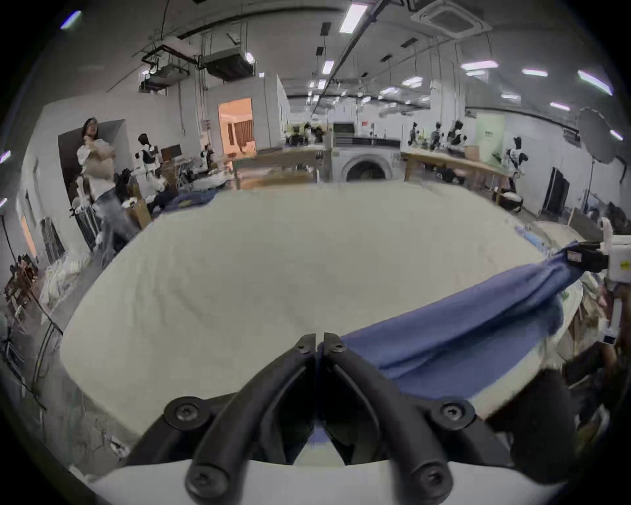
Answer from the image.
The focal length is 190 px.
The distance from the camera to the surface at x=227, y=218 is 66.0cm.
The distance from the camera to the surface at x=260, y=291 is 35.6cm.
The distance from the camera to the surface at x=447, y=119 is 416.0cm.
